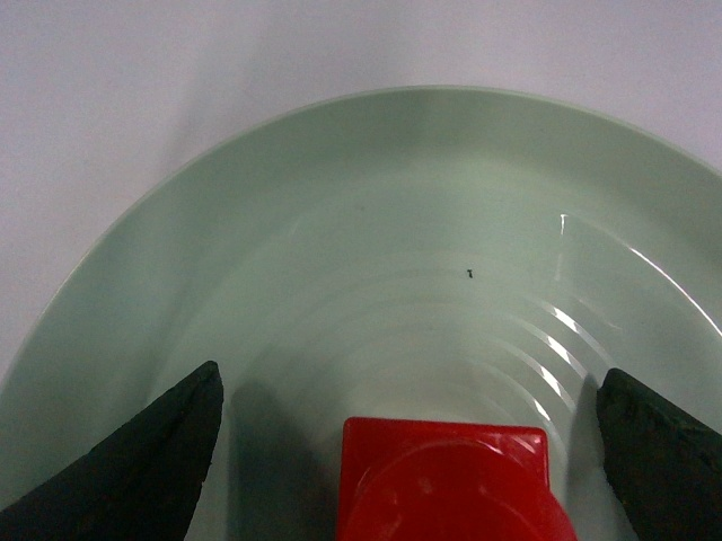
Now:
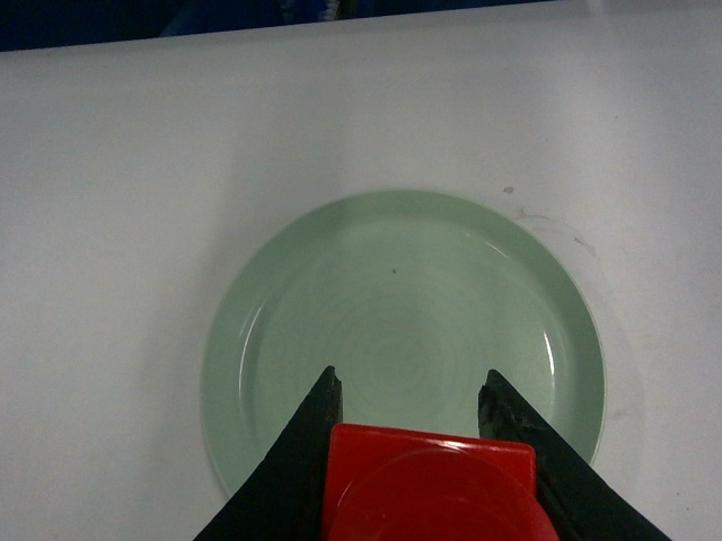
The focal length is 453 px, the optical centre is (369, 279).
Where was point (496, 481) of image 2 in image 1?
on the gripper
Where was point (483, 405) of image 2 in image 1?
on the gripper
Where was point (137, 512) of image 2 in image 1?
out of view
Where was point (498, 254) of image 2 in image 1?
[607, 241]
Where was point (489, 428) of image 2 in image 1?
on the gripper
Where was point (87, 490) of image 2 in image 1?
out of view
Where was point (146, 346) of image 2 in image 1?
out of view
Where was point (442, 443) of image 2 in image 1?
on the gripper
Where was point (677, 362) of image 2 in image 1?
out of view
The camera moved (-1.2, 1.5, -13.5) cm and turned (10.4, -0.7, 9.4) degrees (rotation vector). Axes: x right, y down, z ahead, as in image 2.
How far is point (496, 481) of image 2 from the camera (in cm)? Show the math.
Same point in image 1: it moves with the camera, so can't triangulate
Estimated depth ≈ 6.2 cm
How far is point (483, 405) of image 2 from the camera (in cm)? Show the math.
Same point in image 1: it moves with the camera, so can't triangulate
Estimated depth ≈ 8.7 cm
